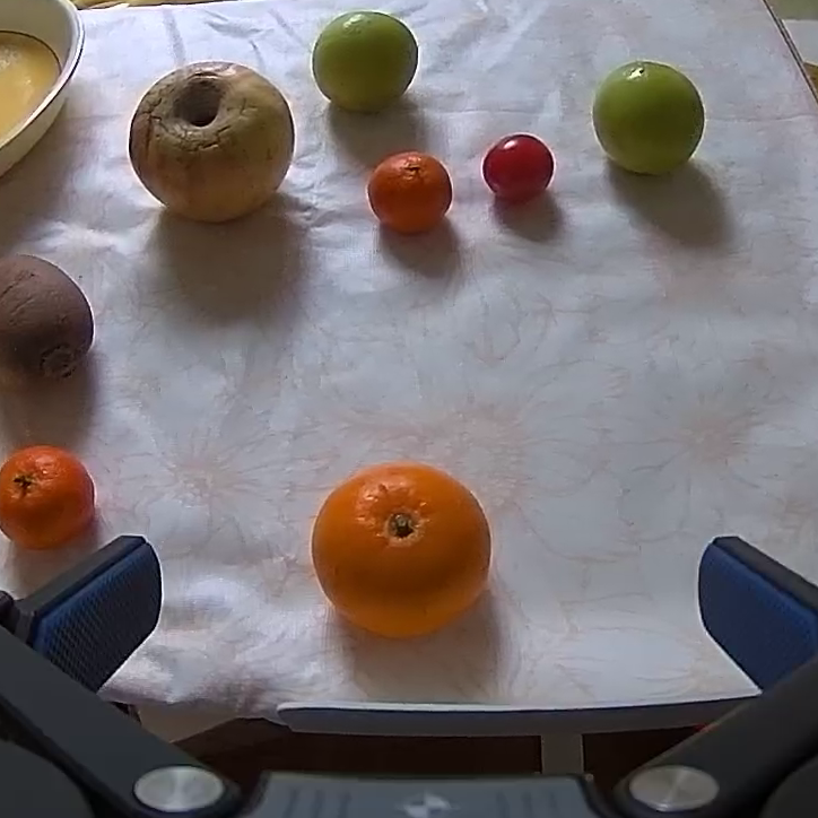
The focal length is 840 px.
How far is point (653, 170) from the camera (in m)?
0.390
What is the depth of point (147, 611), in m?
0.121
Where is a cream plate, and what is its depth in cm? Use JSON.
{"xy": [50, 24], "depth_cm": 43.8}
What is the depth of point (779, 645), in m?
0.104
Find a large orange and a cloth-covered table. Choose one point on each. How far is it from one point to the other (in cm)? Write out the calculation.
Large orange: pixel (402, 549), depth ≈ 25.2 cm
Cloth-covered table: pixel (640, 374), depth ≈ 33.8 cm
Gap across the image ≈ 10.8 cm
Depth gap = 33.8 - 25.2 = 8.6 cm
Straight-line distance = √(gap across the image² + depth gap²) = √(10.8² + 8.6²) = 13.8 cm
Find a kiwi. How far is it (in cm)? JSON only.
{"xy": [31, 321], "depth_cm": 30.7}
